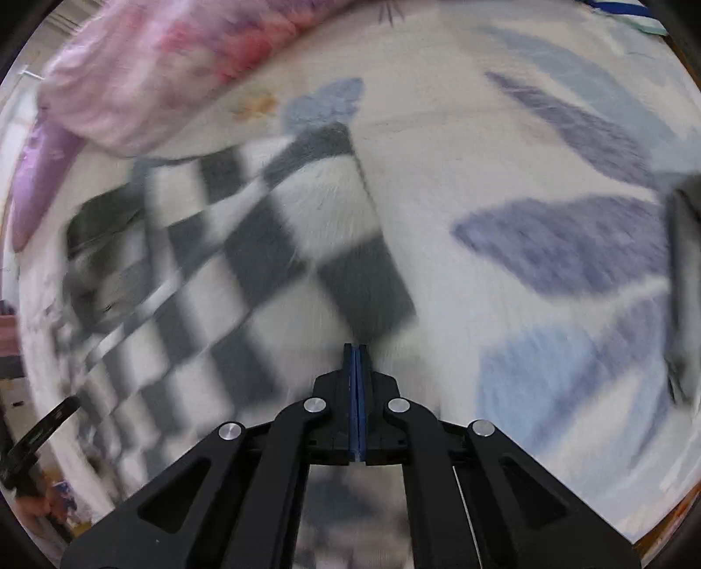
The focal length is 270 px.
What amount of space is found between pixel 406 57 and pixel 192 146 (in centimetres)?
21.8

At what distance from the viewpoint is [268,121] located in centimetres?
19.2

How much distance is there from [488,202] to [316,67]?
7.62 inches

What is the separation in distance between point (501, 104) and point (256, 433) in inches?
10.02

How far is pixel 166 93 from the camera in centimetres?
18.1

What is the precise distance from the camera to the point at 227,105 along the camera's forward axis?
0.205 meters

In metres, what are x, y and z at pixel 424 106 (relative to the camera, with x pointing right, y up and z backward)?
(0.056, 0.136, -0.167)

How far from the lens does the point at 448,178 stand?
156mm

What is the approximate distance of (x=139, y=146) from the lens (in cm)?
23.1

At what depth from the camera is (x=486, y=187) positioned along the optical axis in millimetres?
149

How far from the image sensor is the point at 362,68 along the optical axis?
17.9 cm

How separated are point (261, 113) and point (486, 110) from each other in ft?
0.618

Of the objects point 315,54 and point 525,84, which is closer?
point 525,84

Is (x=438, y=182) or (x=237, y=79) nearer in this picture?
(x=438, y=182)

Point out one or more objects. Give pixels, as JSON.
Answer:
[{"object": "sweater", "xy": [271, 245]}, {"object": "grey cloth", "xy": [684, 262]}]

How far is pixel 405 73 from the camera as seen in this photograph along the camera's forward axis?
172 mm

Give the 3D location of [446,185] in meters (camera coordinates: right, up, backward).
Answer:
(0.060, 0.063, -0.155)
